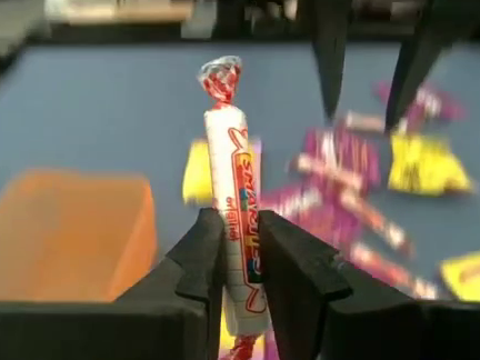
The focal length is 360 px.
Estimate how far the candy stick at (x=389, y=231) lies from the yellow packet at (x=427, y=173) in the physical scene. I need it in m.

Somewhere around 0.076 meters.

What's the minimum gripper opening that fits around the yellow packet at (x=427, y=173), in m?

The yellow packet at (x=427, y=173): about 0.064 meters.

